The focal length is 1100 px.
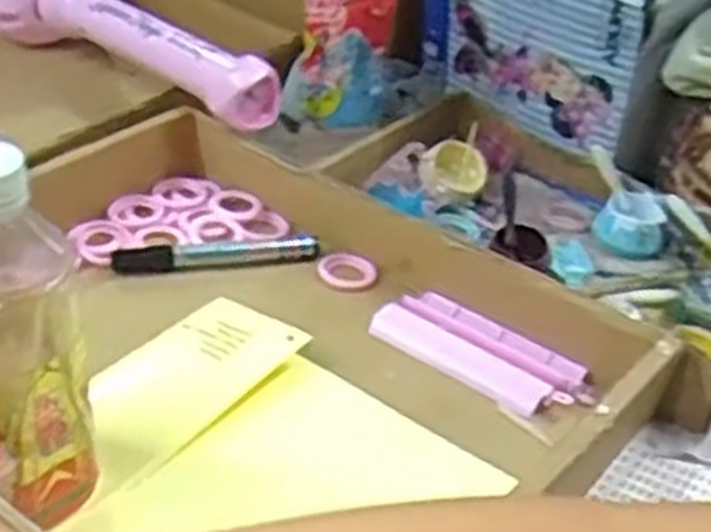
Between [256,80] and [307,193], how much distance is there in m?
0.084

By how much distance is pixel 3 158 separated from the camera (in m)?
0.417

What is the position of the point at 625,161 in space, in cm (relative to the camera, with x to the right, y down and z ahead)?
(19.4, -7.4, 81.7)

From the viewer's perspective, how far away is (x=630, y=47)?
29.62 inches

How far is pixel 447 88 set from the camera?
882mm

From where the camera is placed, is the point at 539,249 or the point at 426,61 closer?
the point at 539,249

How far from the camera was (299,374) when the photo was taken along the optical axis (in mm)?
609

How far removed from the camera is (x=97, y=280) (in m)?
0.672

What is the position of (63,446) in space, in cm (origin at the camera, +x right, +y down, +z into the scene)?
(-13.3, 8.2, 48.7)

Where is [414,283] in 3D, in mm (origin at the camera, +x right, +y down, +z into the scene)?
(37, 12, 713)

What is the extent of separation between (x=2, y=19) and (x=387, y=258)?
0.404 metres

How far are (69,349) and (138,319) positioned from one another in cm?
19.6

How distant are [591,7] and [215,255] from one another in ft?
0.979

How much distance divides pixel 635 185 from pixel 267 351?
0.320m

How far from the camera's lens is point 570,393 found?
0.631m

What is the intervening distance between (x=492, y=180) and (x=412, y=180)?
7.2 cm

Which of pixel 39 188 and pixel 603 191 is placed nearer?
pixel 39 188

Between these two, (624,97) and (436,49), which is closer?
(624,97)

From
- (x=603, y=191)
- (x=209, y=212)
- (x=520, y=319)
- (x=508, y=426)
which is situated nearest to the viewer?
(x=508, y=426)

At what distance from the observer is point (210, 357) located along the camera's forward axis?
0.608m

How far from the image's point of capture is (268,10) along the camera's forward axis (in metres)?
0.936

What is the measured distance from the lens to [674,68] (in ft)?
2.470

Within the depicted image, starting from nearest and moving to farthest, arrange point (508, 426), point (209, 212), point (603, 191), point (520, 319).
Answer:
1. point (508, 426)
2. point (520, 319)
3. point (209, 212)
4. point (603, 191)
